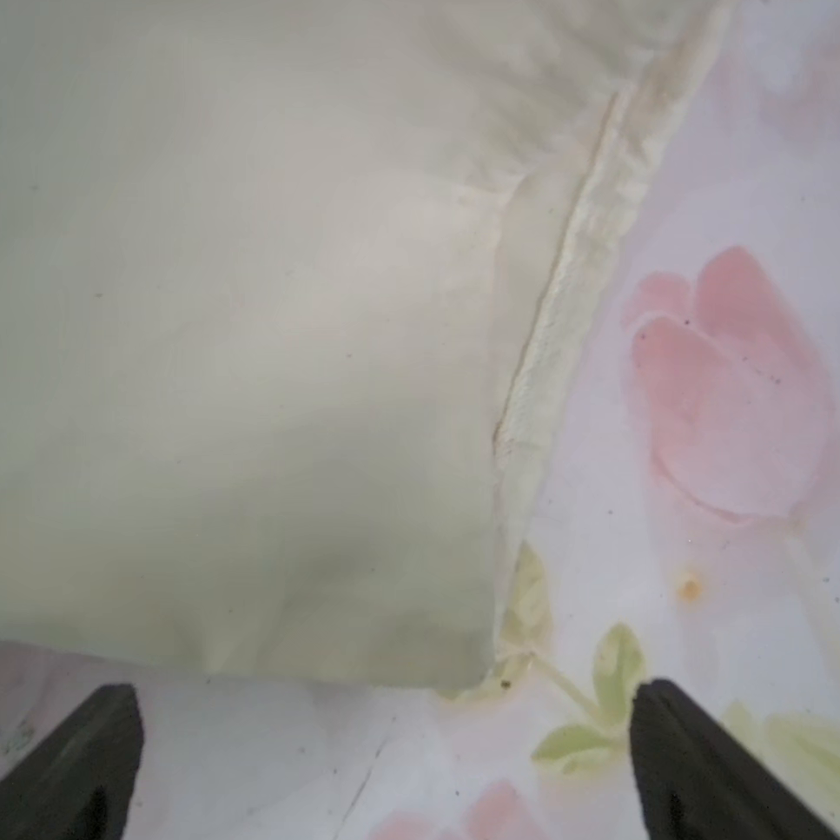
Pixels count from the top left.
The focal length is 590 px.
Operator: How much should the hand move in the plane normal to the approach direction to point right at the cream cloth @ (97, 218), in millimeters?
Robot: Left by 67 mm / up by 59 mm
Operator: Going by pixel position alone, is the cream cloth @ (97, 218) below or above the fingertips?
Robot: Above
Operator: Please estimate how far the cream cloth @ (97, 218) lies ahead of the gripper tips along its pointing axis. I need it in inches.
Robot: 3.0 in
